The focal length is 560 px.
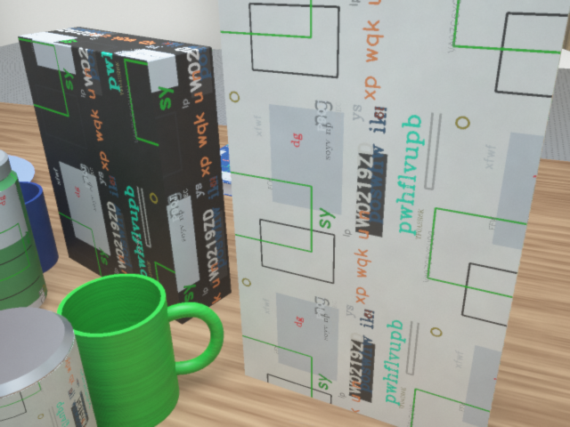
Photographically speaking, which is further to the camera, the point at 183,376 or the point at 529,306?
the point at 529,306

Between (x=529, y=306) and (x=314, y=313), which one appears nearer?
(x=314, y=313)

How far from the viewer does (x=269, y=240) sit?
363 millimetres

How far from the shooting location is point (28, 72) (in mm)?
500

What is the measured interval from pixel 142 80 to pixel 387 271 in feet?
0.706

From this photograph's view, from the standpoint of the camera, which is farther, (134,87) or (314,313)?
(134,87)

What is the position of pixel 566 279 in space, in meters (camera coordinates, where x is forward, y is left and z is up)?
(0.535, -0.268, -0.063)

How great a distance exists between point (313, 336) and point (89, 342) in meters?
0.144

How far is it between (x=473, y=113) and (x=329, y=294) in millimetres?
148

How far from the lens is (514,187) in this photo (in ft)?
0.916

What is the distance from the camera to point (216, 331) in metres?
0.396

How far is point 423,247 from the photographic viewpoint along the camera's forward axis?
1.036ft

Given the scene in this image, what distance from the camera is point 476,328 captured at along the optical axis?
0.323 meters

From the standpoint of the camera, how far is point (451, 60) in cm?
26.7

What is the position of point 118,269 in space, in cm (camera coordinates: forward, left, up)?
(52.6, 15.5, -5.3)

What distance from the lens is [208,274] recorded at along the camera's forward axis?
0.495 metres

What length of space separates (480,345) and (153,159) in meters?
0.260
